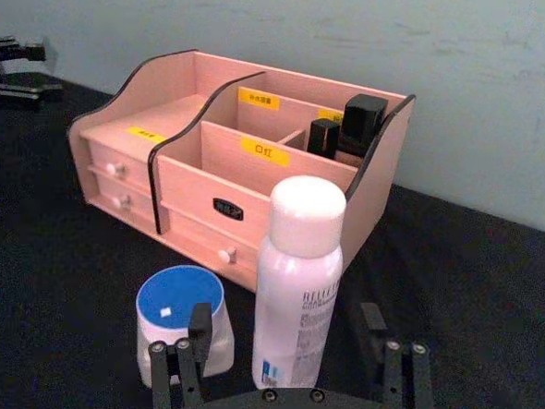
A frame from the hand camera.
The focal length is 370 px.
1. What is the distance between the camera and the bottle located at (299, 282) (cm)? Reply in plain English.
The distance from the camera to the bottle located at (299, 282) is 17.3 centimetres.
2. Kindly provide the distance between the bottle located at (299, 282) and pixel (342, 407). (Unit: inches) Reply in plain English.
The vector from the bottle located at (299, 282) to pixel (342, 407) has a length of 3.0 inches.
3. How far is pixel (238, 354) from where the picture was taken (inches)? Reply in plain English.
Pixel (238, 354) is at a depth of 10.2 inches.
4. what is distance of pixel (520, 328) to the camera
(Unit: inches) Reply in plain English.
The camera is separated from pixel (520, 328) by 11.5 inches.
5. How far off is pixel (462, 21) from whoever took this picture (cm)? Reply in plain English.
The distance between the lens and pixel (462, 21) is 37.2 centimetres.
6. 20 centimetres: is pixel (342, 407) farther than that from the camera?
Nope
